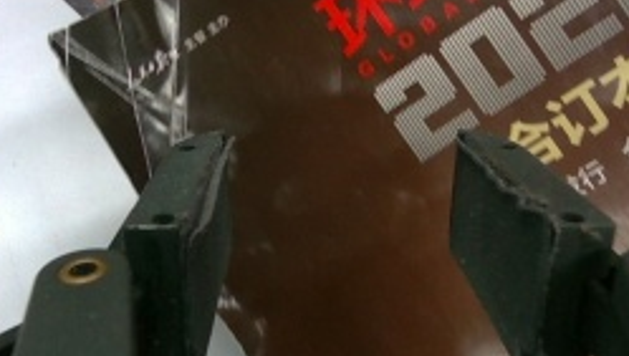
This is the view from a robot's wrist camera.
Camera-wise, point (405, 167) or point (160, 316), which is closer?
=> Point (160, 316)
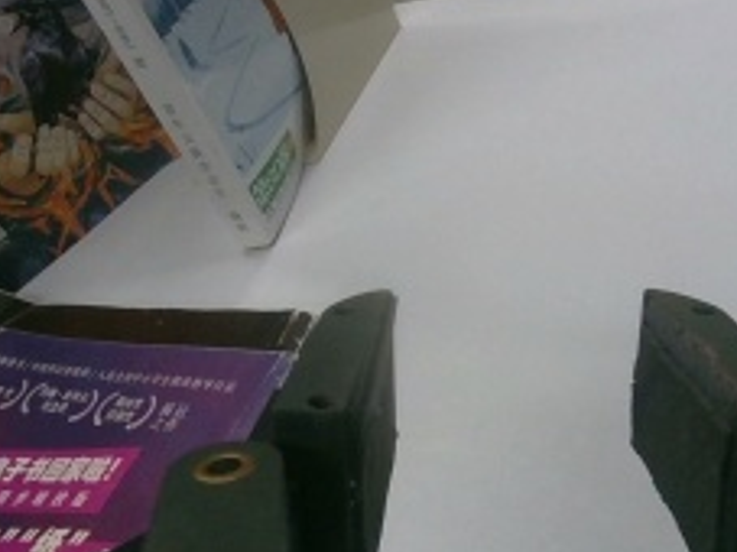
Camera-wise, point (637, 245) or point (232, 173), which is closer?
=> Point (637, 245)
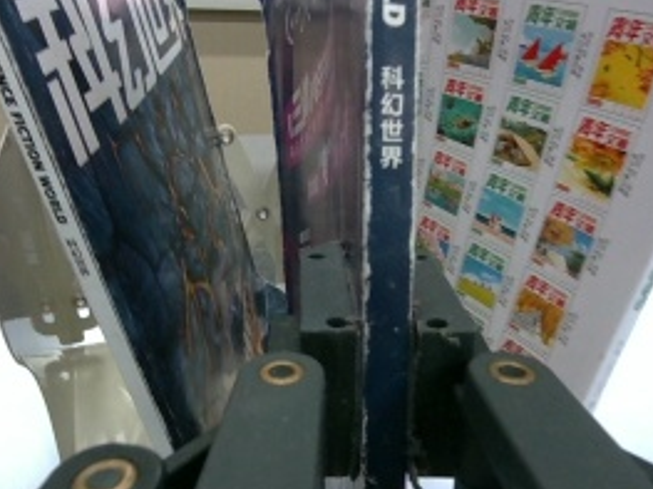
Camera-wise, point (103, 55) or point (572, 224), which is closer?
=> Point (103, 55)
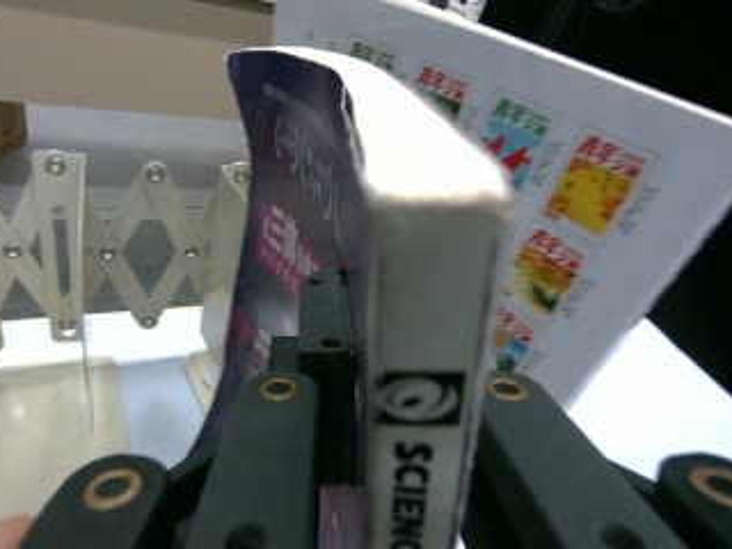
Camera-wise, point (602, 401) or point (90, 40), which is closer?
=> Point (602, 401)
